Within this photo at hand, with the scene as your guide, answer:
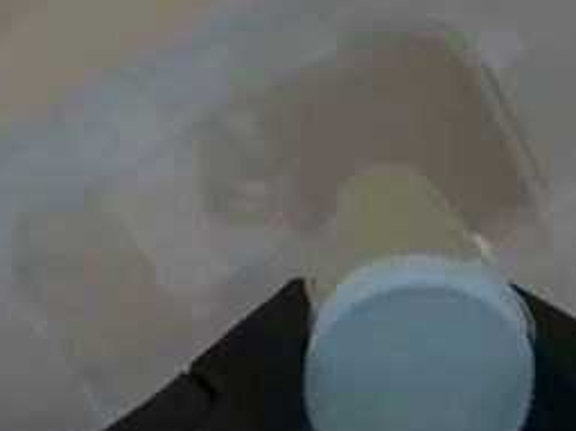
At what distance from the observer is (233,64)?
0.517 ft

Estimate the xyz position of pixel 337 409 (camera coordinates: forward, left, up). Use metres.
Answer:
(0.079, -0.005, -0.021)

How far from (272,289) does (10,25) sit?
0.082m

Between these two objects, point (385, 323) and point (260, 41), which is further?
point (260, 41)

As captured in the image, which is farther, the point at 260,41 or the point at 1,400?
the point at 1,400

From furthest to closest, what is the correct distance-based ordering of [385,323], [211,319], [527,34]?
[211,319] > [527,34] > [385,323]

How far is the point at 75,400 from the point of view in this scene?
0.187m

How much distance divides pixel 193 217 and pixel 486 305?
103mm

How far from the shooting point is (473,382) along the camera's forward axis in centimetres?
7.6

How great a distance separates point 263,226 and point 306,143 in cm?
2.2

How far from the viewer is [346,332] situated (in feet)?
0.251

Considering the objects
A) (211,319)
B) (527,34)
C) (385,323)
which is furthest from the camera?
(211,319)

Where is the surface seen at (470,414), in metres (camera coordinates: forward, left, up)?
(0.077, -0.019, -0.021)

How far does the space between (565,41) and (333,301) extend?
9.8cm

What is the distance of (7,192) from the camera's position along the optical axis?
0.173 metres

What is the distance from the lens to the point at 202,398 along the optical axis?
0.229 feet

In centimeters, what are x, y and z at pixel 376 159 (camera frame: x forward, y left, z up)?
(15.9, -2.0, 1.2)

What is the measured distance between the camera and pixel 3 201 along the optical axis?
0.174 meters

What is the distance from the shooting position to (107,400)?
0.608 ft

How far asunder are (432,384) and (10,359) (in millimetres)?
139

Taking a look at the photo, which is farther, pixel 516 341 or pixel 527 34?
pixel 527 34

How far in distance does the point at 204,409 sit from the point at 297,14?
10.5 centimetres

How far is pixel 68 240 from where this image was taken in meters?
0.174
